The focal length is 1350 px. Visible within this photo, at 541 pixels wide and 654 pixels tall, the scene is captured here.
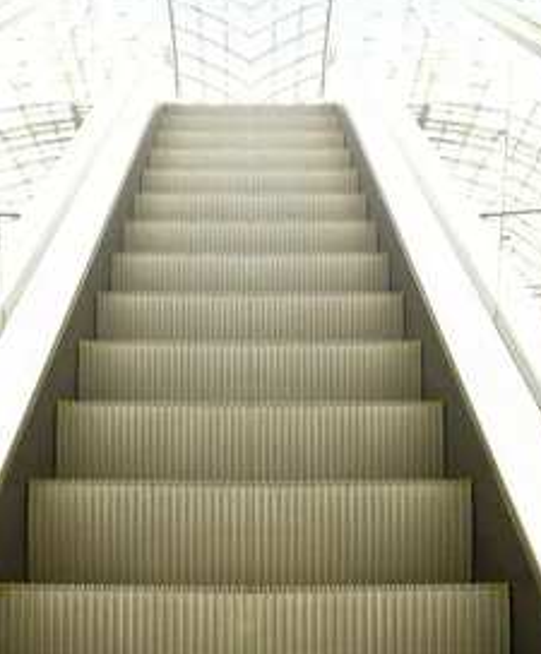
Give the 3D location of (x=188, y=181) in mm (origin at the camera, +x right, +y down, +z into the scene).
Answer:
(-521, -926, 8566)

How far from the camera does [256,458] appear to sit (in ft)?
15.0

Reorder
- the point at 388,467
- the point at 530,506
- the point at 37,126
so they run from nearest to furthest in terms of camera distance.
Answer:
the point at 530,506 < the point at 388,467 < the point at 37,126

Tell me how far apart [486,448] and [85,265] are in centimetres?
202

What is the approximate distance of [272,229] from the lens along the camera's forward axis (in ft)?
23.5

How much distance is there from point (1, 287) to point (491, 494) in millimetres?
1721

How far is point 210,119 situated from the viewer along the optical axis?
10829 mm

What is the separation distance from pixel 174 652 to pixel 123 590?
207mm

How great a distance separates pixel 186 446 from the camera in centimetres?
459

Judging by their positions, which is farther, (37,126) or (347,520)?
(37,126)

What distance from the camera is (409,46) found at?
26.8m

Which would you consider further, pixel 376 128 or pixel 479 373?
pixel 376 128

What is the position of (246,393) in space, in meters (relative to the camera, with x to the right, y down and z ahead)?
(-0.09, 0.26, 5.28)

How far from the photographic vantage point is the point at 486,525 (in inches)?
148

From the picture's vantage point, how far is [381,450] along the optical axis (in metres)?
4.56

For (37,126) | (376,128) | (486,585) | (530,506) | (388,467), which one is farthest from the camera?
(37,126)

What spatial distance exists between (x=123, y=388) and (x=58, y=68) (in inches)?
678

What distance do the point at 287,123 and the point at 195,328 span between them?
16.5 ft

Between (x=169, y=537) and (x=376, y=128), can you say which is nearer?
(x=169, y=537)

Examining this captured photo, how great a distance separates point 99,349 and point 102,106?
3419mm

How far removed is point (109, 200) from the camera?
20.2 ft

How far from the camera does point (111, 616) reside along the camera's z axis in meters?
3.45

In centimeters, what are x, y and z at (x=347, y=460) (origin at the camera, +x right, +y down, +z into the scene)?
(26, 45, 456)
